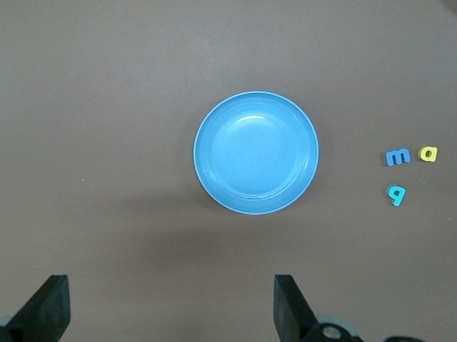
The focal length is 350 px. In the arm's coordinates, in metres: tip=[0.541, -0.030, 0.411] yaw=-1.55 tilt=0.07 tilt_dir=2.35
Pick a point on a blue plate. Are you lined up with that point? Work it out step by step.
Blue plate: pixel (256, 152)
Where the gripper would land: (201, 156)
Gap right in the picture: about 0.089 m
Gap up in the picture: about 0.003 m
Picture right, in the arm's axes = (cos(yaw), sin(yaw)) = (cos(-1.55), sin(-1.55)) = (0.021, -1.000)
Picture up, in the arm's axes = (-sin(yaw), cos(yaw)) = (1.000, 0.021)
Move = gap right * picture right + gap up * picture up = 0.089 * (0.021, -1.000) + 0.003 * (1.000, 0.021) = (0.005, -0.089) m
Goal = tip + move = (0.541, -0.030) + (0.005, -0.089) = (0.546, -0.119) m
Distance to move = sqrt(0.005^2 + (-0.089)^2) = 0.089 m
Lined up (within 0.02 m)? 0.089 >= 0.02, so no
